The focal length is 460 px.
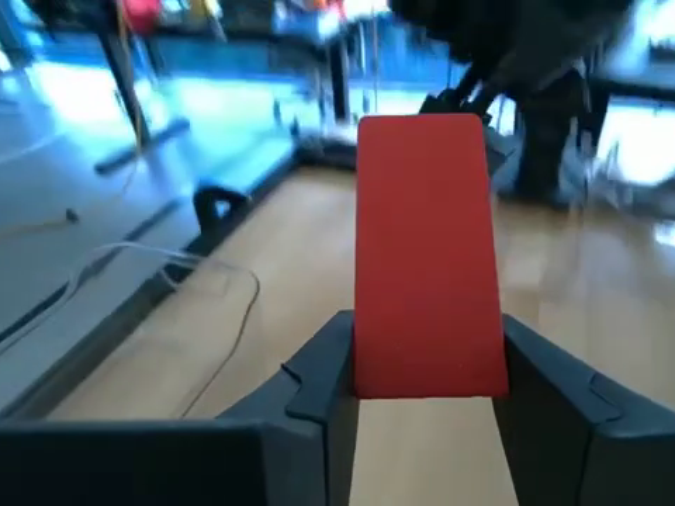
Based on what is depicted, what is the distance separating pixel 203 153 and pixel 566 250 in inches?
102.51

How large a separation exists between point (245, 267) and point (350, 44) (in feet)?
5.968

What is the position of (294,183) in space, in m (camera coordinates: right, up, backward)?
(-0.062, 0.104, -0.694)

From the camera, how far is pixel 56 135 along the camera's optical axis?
3.180 m

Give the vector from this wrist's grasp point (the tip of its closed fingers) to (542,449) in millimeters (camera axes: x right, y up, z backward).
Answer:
(12, -12, 37)

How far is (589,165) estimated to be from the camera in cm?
61.0

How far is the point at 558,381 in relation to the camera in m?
0.067

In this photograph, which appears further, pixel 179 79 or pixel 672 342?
pixel 179 79

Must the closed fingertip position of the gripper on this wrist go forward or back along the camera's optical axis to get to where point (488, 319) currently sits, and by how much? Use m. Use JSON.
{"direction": "back", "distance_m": 0.019}

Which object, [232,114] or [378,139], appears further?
[232,114]

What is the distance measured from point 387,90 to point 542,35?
3013 mm

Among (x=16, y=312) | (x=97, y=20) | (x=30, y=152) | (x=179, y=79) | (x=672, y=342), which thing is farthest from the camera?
(x=179, y=79)

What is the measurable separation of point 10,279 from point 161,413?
199.4 centimetres

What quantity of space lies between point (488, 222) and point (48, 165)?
327.1 centimetres

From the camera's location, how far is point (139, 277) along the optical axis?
0.518 meters

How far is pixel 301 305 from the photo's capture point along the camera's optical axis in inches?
19.07

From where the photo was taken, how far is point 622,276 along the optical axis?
47.4 cm

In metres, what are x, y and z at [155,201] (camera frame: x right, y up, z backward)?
(-0.914, 0.260, -2.413)

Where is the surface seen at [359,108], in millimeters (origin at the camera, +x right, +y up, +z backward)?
(146, 914, -2894)

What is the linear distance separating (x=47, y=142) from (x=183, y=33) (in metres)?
1.655

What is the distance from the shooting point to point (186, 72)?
3.701m

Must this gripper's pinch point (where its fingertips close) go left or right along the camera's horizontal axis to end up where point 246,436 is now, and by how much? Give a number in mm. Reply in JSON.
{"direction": "left", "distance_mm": 29}

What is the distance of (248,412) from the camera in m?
0.063

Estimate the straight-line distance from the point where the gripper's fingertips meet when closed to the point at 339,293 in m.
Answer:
0.389

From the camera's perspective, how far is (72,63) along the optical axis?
12.782 feet

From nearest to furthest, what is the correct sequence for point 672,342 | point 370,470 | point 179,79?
point 370,470, point 672,342, point 179,79

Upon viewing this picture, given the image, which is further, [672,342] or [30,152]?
[30,152]
